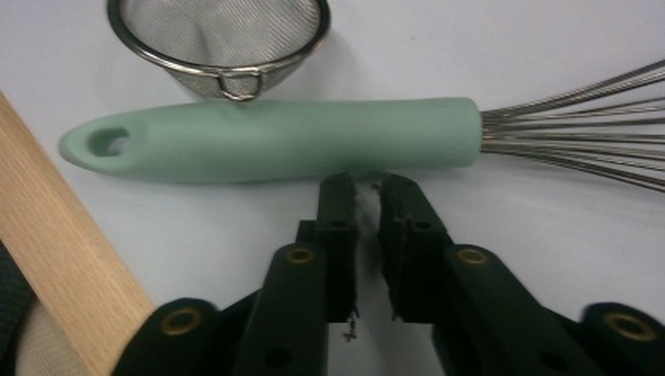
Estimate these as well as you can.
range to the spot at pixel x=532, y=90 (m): 0.178
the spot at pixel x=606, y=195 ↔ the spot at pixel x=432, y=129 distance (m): 0.106
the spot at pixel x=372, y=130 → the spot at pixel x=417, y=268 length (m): 0.053
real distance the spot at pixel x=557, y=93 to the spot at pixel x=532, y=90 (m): 0.013
